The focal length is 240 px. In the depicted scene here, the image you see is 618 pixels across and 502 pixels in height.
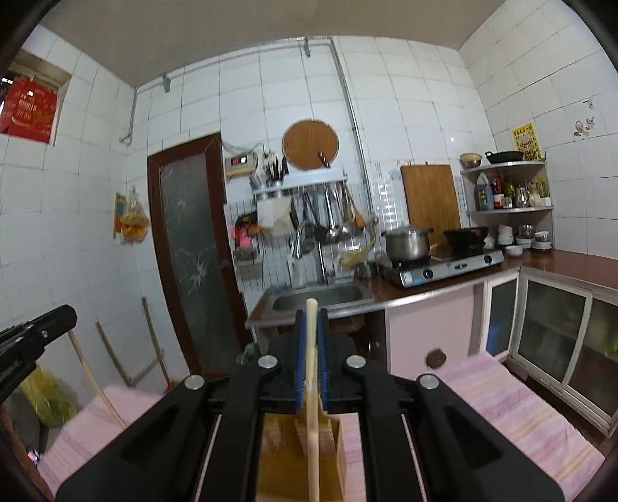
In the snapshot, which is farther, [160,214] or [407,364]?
[160,214]

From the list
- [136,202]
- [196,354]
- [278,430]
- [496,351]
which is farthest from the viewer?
[196,354]

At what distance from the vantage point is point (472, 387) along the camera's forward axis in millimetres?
340

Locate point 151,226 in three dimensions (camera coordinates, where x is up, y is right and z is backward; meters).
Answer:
(0.206, -1.209, -1.517)

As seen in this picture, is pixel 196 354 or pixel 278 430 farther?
pixel 196 354

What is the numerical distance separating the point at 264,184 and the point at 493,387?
147.1 cm

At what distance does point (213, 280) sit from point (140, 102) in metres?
1.761

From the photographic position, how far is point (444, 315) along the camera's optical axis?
3.481 ft

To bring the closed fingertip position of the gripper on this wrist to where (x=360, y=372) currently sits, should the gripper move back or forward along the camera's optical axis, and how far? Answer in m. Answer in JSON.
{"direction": "back", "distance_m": 0.058}

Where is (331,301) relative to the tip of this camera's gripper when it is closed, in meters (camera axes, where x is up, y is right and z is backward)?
(-0.192, 0.100, -0.989)

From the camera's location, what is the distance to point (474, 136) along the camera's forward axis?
1481 mm

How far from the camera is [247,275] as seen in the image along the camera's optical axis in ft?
5.105

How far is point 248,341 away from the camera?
5.318 ft

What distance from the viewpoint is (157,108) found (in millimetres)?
1405

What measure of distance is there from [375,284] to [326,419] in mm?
1059

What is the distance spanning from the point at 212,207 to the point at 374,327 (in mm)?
1265

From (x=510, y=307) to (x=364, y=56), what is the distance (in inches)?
82.98

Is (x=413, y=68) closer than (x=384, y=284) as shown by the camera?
No

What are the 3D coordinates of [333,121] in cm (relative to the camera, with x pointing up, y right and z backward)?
(90.6, 16.2, -146.1)

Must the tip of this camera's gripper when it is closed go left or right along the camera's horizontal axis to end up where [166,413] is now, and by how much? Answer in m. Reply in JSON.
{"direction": "left", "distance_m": 0.043}

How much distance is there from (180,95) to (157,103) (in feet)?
0.787

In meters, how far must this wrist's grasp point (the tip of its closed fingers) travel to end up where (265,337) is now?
1.014

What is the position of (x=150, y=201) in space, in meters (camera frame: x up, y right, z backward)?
(0.398, -1.231, -1.499)

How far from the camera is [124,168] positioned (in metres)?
1.431

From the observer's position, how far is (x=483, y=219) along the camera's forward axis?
4.918 feet

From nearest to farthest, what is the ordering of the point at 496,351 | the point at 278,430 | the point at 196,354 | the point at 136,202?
the point at 278,430 → the point at 496,351 → the point at 136,202 → the point at 196,354

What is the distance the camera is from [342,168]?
1490mm
